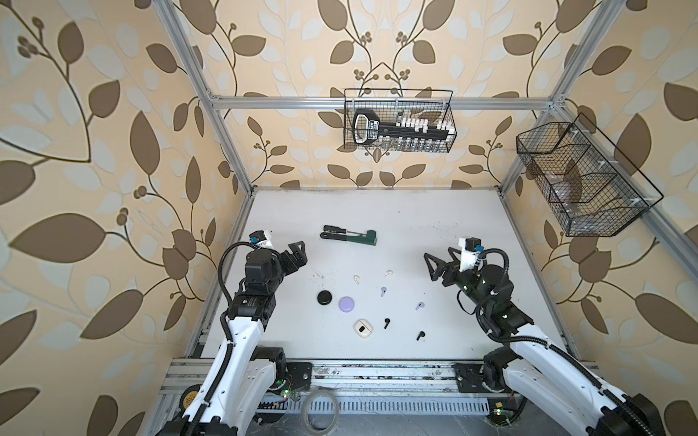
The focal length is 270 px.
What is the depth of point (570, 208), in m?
0.727
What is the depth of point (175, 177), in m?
0.799
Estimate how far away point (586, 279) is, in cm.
82.2
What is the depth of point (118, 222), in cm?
60.7
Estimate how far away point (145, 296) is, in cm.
68.8
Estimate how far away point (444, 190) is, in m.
1.225
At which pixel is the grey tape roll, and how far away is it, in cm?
(306, 401), 68.6 cm
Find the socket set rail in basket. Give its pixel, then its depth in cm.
(406, 132), 84.6 cm
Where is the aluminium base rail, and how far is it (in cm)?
(324, 376), 76.8 cm
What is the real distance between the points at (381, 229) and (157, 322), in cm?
76.2
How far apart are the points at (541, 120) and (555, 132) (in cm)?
6.9
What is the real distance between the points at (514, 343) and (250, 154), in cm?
110.3
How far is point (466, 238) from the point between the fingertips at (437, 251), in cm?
12.3
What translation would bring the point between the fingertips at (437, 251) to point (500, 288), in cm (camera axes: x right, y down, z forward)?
7.2, 5.1, -21.7
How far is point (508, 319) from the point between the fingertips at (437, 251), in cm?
25.6
